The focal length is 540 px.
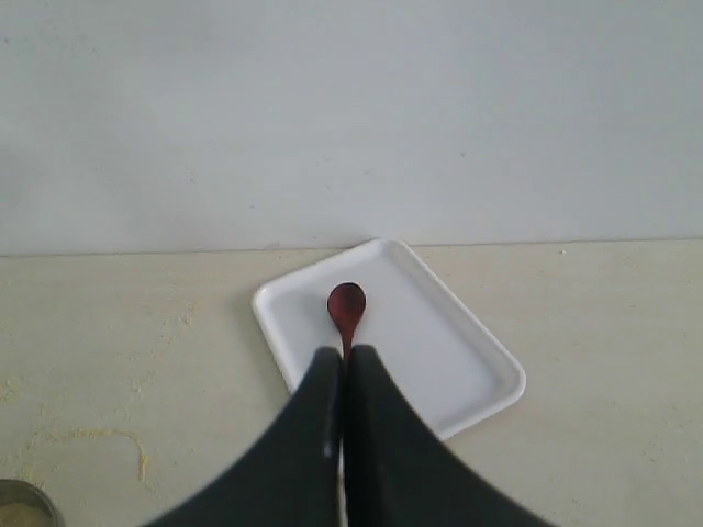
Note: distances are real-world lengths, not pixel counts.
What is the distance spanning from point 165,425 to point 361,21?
411 millimetres

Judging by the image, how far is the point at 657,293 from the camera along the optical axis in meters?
0.56

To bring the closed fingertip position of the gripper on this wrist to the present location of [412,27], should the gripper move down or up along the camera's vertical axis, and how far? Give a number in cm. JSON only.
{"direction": "up", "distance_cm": 22.1}

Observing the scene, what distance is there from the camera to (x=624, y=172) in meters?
0.57

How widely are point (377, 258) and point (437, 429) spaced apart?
0.24 meters

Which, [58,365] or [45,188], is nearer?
[58,365]

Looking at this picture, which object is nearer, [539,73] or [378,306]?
[539,73]

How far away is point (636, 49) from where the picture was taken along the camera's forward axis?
0.48 meters

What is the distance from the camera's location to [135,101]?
1.864ft

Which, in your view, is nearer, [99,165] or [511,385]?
[511,385]

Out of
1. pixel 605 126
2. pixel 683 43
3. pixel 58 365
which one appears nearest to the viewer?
pixel 683 43

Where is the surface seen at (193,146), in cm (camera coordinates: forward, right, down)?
(59.9, -17.1, -10.3)

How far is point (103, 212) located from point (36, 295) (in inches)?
5.30

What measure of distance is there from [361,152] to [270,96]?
11.1cm

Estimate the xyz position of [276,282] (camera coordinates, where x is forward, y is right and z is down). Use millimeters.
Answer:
(631, -85, 50)

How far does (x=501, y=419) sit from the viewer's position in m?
0.47

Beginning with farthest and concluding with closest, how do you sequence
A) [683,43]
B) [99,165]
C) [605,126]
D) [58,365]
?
[99,165] > [58,365] > [605,126] > [683,43]

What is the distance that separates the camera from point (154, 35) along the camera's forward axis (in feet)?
1.69

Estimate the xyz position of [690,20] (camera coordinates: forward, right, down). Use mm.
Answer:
(457, 286, -185)

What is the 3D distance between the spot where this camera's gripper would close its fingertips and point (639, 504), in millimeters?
389

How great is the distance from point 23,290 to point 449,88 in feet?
1.91

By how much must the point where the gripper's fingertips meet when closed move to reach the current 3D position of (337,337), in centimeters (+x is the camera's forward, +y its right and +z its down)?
(44.2, -1.1, 6.9)

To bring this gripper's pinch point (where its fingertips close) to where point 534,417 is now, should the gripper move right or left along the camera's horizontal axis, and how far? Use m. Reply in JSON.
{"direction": "right", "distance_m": 0.159}

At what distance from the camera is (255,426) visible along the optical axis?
49.4cm

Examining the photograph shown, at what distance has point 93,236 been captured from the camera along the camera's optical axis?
712 millimetres

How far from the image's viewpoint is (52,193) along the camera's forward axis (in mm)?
669

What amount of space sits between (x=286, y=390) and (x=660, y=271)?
41.3 cm
